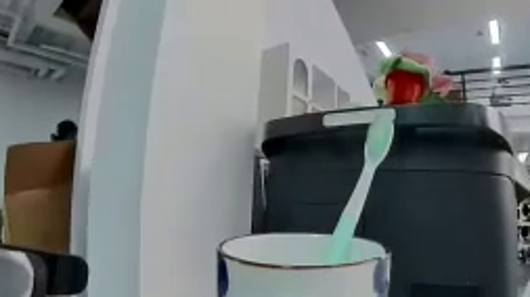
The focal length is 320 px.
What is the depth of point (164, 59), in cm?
44.9
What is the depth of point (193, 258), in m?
0.502
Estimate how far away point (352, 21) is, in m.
6.116
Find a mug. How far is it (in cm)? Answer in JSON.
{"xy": [300, 281], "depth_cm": 11.2}
